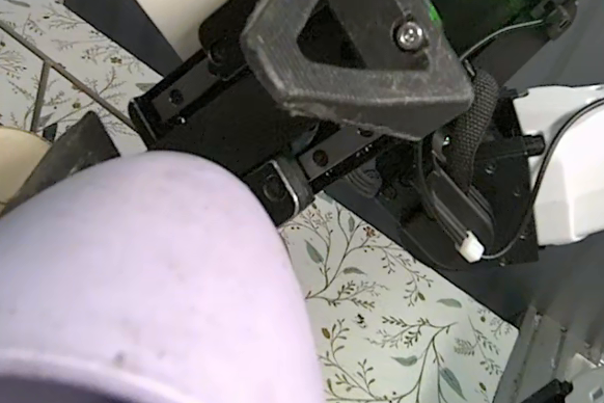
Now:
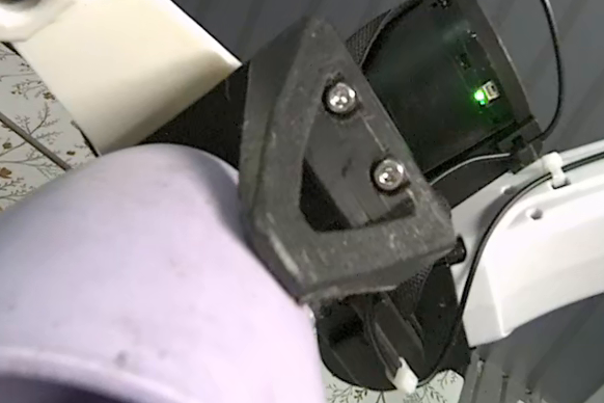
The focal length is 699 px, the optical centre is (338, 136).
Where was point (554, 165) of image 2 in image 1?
moved
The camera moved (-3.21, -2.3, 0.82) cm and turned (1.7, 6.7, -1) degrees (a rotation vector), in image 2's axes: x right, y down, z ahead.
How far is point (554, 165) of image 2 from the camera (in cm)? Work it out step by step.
Match in image 1: it moved, so can't triangulate
Estimated depth ≈ 31.5 cm
